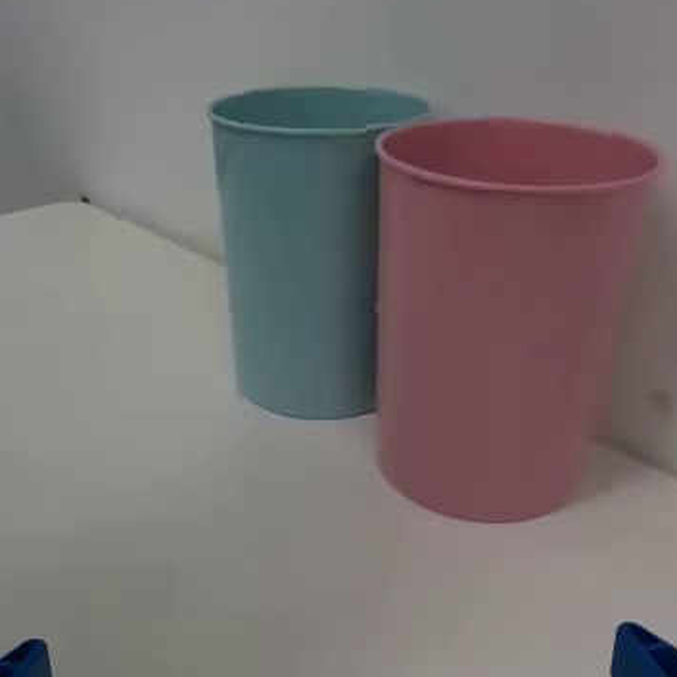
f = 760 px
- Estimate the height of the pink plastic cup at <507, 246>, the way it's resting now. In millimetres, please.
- ~219 mm.
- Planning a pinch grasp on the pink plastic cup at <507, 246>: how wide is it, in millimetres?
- ~140 mm.
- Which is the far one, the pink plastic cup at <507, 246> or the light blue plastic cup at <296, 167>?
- The light blue plastic cup.
